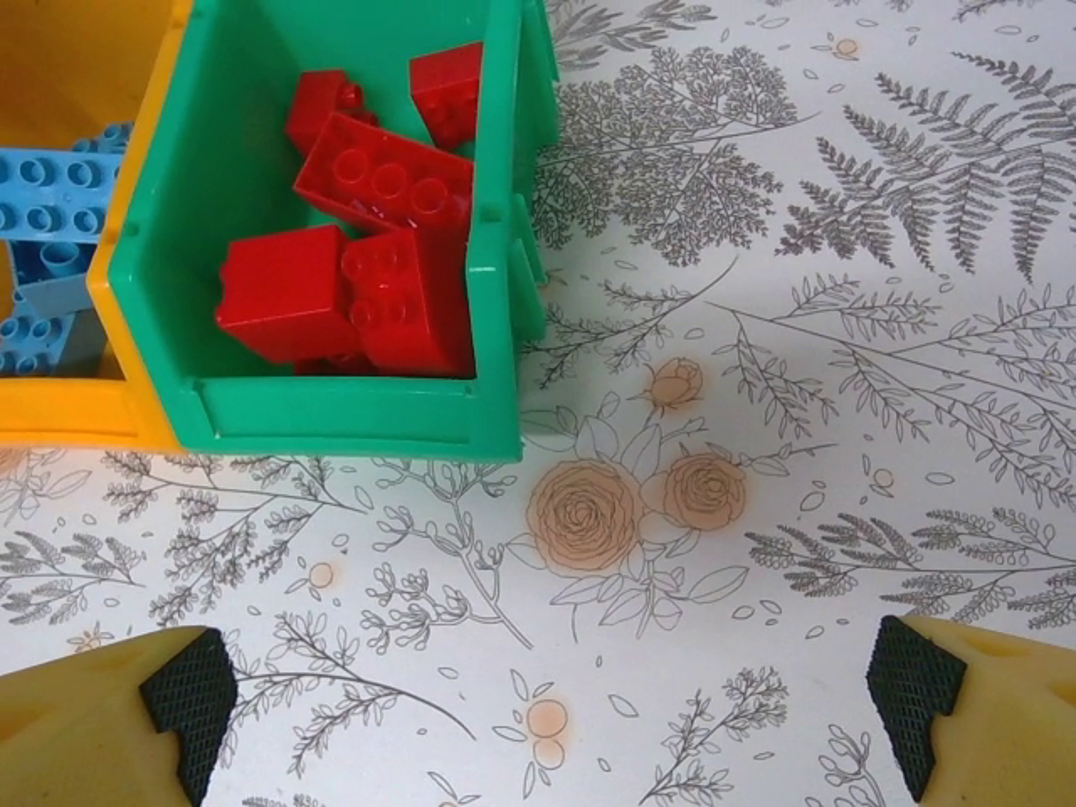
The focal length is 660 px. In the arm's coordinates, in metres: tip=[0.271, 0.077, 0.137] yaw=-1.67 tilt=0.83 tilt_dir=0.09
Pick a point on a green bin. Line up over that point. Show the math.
Green bin: at (337, 416)
Going straight down, the gripper lands at: (628, 656)
Gap right in the image ≈ -0.085 m
Gap up in the image ≈ 0.072 m
Image right, in the arm's axes = (cos(yaw), sin(yaw)) = (cos(-1.67), sin(-1.67)) = (-0.099, -0.995)
Image up, in the arm's axes = (-sin(yaw), cos(yaw)) = (0.995, -0.099)
Move = gap right * image right + gap up * image up = -0.085 * (-0.099, -0.995) + 0.072 * (0.995, -0.099) = (0.080, 0.077) m
New position = tip + move = (0.271, 0.077) + (0.080, 0.077) = (0.351, 0.154) m
Distance to move = sqrt(0.080^2 + 0.077^2) = 0.111 m
Lined up to begin with (within 0.02 m)? 0.111 >= 0.02, so no
